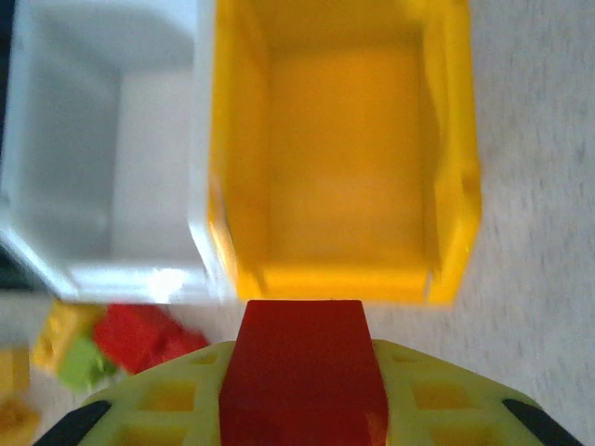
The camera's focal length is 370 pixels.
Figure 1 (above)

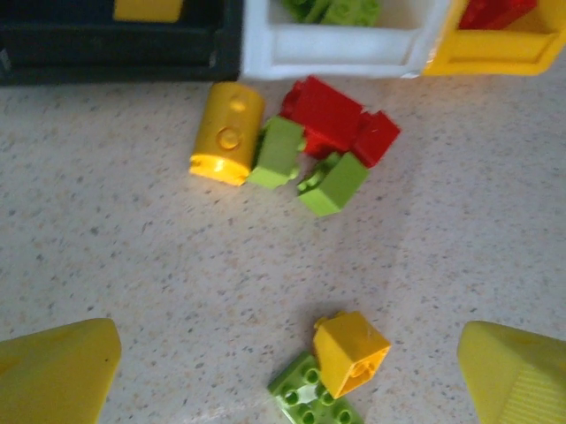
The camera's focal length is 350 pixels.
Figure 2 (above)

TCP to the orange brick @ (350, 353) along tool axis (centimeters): 6.0
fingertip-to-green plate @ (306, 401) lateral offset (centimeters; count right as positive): 1.1
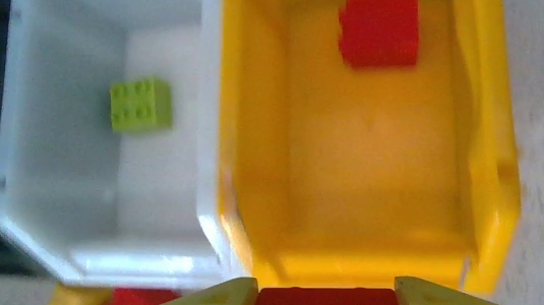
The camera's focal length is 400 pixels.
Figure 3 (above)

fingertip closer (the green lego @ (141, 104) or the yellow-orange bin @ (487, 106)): yellow-orange bin
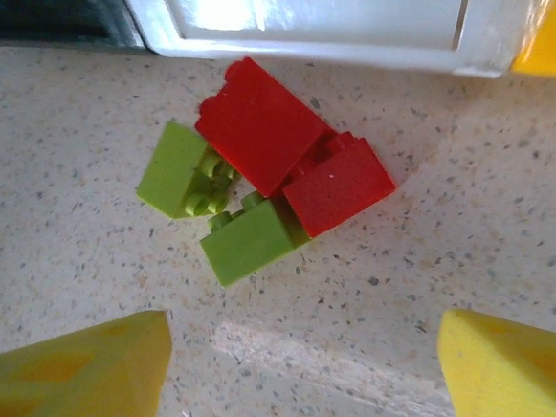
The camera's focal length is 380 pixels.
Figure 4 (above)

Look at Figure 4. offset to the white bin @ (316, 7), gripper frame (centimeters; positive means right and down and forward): [0.4, -7.2, 5.4]
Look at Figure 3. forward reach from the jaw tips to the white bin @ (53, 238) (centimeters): 10.4
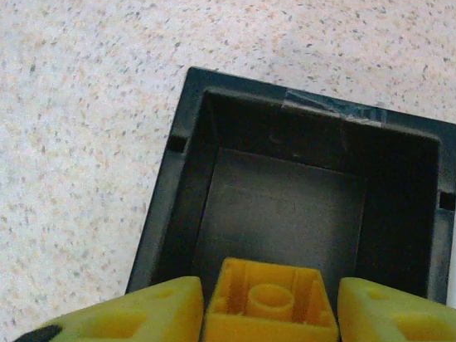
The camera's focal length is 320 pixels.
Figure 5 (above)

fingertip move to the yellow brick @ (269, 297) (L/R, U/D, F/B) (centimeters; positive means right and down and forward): [0.0, 0.5, 0.4]
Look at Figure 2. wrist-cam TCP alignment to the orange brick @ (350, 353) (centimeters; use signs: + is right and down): [3.3, 7.6]
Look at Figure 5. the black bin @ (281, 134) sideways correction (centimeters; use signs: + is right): 0.5
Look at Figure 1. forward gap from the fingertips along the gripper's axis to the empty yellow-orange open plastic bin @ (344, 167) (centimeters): 16.3
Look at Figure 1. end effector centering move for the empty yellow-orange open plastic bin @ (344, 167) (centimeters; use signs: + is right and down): [2.8, -0.1]
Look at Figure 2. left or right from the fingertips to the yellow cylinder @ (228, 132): left
